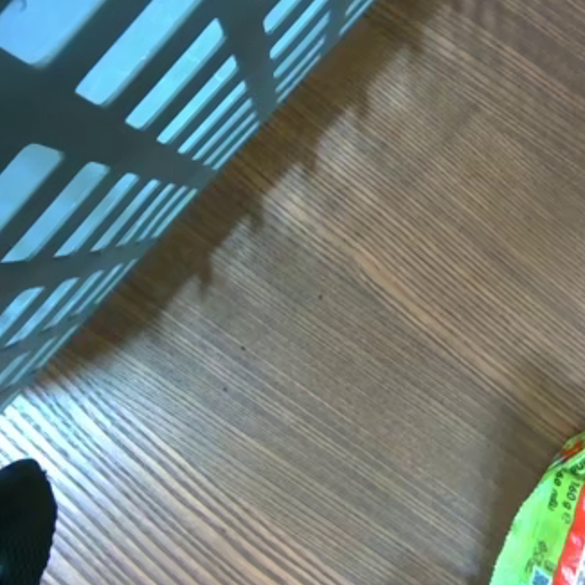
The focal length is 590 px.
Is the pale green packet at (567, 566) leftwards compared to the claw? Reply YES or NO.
NO
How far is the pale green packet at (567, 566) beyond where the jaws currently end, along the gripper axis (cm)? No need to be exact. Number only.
11
